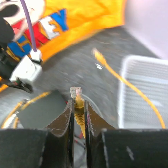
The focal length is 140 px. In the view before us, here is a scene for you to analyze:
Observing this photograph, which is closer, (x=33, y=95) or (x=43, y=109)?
(x=43, y=109)

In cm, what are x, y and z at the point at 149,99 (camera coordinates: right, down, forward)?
(26.4, 6.1, 54.8)

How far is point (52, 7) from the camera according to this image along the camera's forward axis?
1.495ft

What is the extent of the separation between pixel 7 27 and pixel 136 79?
482mm

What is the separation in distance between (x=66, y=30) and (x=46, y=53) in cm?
11.6

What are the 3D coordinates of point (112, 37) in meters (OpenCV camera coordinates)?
(0.128, -0.209, 0.610)

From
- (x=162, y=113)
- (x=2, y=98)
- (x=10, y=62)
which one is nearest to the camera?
(x=10, y=62)

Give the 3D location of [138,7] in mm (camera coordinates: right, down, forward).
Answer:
(215, -300, 536)

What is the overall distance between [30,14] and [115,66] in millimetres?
368

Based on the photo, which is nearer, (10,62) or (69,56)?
(10,62)

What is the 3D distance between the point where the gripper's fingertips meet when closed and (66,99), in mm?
369

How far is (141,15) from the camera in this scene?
554 mm

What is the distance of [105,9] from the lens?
55.4 cm

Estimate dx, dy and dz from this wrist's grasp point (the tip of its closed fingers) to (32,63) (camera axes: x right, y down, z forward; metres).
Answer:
(-0.109, -0.067, 0.150)

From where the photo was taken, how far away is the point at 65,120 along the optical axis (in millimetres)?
89

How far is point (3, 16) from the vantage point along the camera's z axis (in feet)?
1.355

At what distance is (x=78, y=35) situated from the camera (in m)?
0.569

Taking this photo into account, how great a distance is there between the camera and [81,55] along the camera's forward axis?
0.569m

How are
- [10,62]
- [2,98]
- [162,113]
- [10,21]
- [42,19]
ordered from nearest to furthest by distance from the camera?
[10,62], [10,21], [42,19], [2,98], [162,113]

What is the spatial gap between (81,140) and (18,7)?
0.484 m

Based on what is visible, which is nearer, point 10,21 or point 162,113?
point 10,21

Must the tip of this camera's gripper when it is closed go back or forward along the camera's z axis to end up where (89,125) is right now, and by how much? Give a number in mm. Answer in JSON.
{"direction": "back", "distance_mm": 67}

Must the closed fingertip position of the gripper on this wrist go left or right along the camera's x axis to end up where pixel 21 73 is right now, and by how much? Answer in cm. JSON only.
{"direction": "left", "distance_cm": 13.7}

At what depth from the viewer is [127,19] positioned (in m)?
0.617

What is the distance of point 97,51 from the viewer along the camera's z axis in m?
0.582

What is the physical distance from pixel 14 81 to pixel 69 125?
0.297 metres

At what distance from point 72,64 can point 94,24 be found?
0.195 metres
